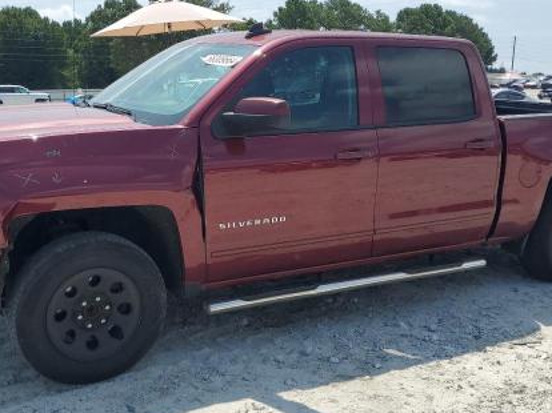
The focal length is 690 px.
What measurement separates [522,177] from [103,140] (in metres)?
3.12

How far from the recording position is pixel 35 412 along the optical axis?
3448 millimetres

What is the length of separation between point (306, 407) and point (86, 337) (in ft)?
3.99

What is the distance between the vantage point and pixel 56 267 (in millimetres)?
3491

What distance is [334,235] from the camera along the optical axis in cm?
434

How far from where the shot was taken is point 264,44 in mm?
4210

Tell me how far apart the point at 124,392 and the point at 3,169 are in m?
1.33

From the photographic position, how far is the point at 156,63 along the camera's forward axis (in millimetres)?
4911

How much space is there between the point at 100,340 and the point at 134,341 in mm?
184

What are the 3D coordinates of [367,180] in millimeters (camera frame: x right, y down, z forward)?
(576, -165, 4366)

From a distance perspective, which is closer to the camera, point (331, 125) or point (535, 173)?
point (331, 125)

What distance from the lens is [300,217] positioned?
4.15 metres

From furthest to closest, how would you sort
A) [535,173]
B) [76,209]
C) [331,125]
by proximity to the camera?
[535,173] → [331,125] → [76,209]

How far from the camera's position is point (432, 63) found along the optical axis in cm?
483

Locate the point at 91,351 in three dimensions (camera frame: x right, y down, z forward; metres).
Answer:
(-0.99, 0.77, 3.68)

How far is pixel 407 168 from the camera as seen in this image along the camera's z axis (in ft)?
14.8

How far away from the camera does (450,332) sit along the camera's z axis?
463 cm

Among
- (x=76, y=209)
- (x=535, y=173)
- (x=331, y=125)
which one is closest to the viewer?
(x=76, y=209)

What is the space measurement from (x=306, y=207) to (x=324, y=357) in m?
0.91

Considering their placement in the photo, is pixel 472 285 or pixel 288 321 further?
pixel 472 285

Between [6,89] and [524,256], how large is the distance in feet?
140

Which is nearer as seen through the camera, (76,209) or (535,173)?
(76,209)

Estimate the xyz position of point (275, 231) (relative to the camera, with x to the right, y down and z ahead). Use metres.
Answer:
(0.00, 0.15, 4.10)
